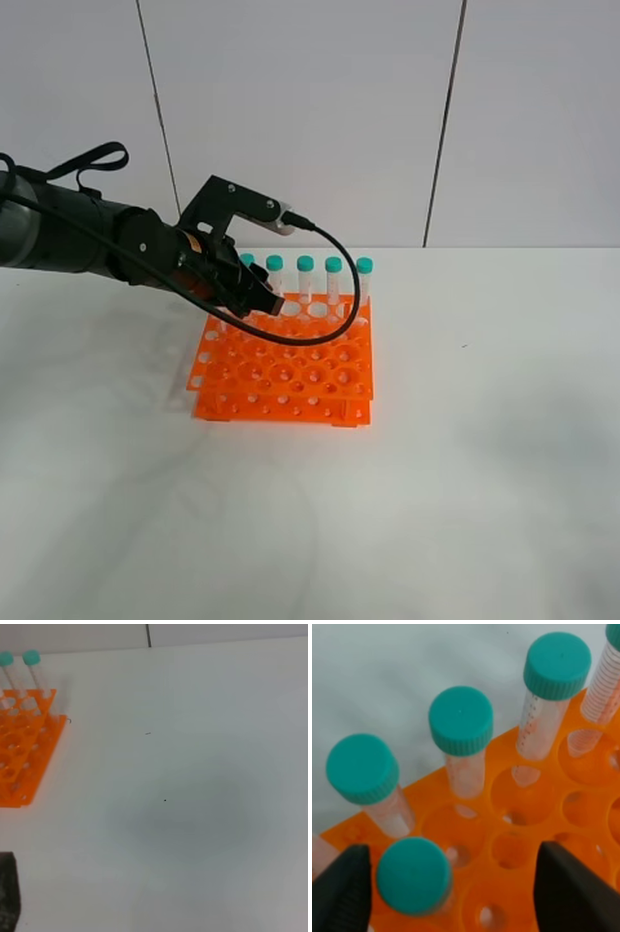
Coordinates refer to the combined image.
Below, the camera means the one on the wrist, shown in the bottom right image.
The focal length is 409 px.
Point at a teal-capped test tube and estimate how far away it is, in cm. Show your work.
Location: (412, 874)
Edges: (414, 837), (414, 916)
Apparent size = 916 - 837 = 79 px
Physical size ≈ 2.0 cm
Depth = focal length * physical size / apparent size = 409 * 2.0 / 79 = 10.4 cm
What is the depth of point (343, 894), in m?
0.087
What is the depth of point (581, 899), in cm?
8.4
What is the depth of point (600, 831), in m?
0.168
